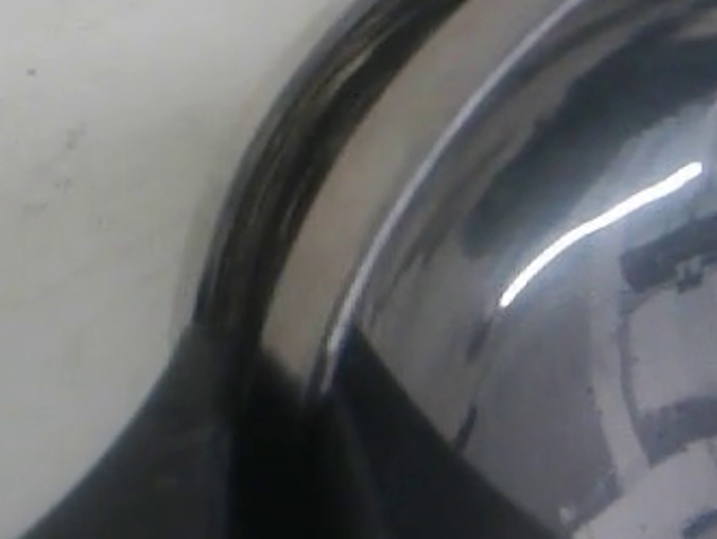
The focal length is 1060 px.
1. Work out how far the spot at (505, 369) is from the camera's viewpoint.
Maybe 16.5cm.
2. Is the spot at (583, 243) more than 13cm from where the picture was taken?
Yes
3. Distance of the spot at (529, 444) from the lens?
Somewhere near 16.6cm.
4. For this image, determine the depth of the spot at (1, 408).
I'd say 18.7cm.
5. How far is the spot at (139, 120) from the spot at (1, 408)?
I get 5.7cm.
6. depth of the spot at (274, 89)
The camera is 19.4cm from the spot at (274, 89).
